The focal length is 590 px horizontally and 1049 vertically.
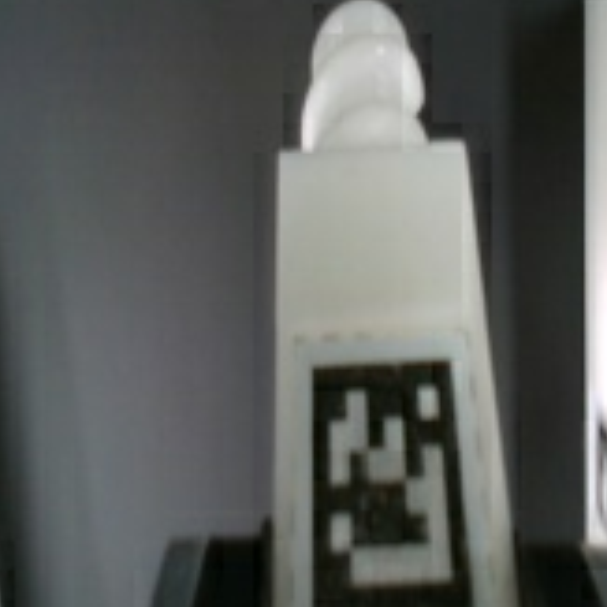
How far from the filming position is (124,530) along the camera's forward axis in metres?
0.190

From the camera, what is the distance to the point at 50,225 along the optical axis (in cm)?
17.5

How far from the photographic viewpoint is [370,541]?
7.1 cm

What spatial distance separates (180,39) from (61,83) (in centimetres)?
3.4

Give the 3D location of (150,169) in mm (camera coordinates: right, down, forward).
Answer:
(-44, -22, 172)

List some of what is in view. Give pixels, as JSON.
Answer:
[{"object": "held leg", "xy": [381, 247]}]

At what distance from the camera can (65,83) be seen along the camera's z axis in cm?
16.9

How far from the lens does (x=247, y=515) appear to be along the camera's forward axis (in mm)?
188

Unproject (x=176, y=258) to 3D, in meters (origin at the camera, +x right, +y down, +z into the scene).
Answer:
(-0.037, -0.007, 0.175)

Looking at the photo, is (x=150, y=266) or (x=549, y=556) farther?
(x=150, y=266)

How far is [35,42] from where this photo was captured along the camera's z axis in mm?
168

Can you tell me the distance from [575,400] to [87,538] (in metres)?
0.153

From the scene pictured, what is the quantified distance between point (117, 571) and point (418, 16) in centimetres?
13.3

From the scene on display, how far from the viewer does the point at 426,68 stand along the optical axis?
164 mm

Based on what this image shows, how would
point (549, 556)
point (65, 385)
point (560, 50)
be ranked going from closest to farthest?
point (549, 556)
point (560, 50)
point (65, 385)

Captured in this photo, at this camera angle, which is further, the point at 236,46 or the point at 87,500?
the point at 87,500

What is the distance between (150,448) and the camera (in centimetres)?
18.5

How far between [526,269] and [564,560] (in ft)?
0.348
